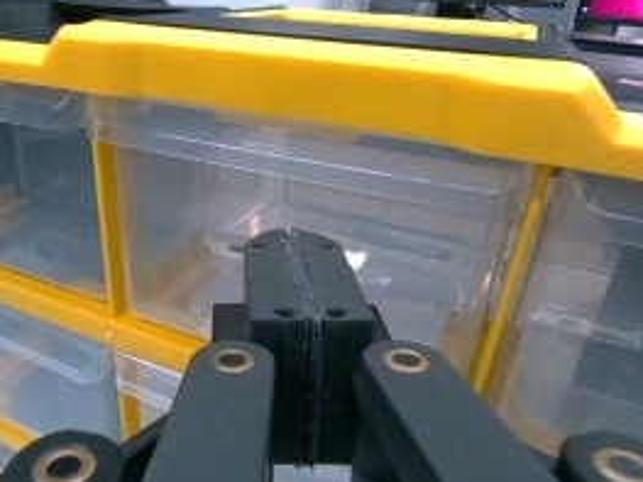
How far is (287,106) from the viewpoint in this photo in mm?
126

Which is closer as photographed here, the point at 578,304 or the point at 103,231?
the point at 578,304

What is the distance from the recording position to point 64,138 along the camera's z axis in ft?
0.541

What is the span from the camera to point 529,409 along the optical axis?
0.146 metres

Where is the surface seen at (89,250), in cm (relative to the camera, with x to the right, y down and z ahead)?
(-8.4, 0.4, 18.3)

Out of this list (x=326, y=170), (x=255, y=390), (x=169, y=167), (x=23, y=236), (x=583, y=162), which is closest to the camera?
(x=255, y=390)

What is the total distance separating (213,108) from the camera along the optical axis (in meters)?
0.132

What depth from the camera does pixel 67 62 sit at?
5.41 inches

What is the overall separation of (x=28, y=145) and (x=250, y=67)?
0.326 ft

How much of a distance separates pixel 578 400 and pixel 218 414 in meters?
0.114

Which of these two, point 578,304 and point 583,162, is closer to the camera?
point 583,162

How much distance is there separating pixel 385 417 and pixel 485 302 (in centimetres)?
7.9

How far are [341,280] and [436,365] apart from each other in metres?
0.026

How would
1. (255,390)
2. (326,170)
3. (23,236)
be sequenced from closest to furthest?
1. (255,390)
2. (326,170)
3. (23,236)

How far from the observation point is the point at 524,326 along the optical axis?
0.139m

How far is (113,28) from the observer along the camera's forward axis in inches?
5.45

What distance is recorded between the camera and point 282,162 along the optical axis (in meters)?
0.130

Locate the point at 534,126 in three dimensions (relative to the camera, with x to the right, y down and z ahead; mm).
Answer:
(40, -22, 109)

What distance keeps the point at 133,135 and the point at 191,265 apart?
48mm

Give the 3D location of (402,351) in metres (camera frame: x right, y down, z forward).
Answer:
(0.011, 0.016, 0.078)

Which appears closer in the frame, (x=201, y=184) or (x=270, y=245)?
(x=270, y=245)

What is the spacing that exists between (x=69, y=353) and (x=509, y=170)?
16.7 cm

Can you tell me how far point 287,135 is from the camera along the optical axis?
0.132 meters
